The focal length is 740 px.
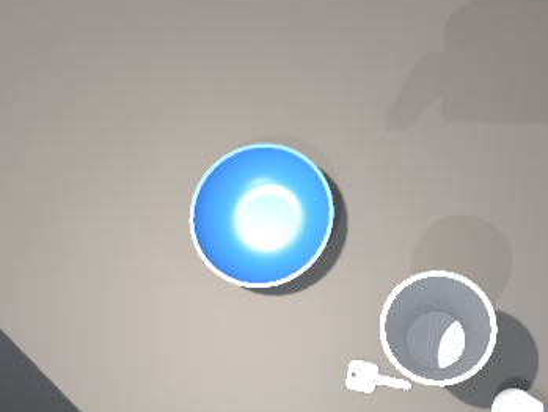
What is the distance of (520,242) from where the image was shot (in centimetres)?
52.4

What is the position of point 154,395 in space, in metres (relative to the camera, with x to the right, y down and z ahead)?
(-0.090, 0.143, 0.551)

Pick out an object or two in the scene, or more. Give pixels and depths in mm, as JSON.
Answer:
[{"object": "bulb", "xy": [523, 411], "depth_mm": 470}, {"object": "bowl", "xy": [261, 216], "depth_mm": 564}, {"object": "key", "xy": [369, 378], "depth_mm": 519}, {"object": "cup", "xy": [438, 327], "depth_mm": 517}]

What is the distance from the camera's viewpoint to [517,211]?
53.0 centimetres

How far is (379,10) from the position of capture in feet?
1.93

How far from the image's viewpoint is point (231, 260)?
554 mm

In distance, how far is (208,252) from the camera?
54.8cm

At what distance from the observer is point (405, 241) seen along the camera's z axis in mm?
541

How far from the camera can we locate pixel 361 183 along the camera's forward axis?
21.98 inches

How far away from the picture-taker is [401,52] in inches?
22.71
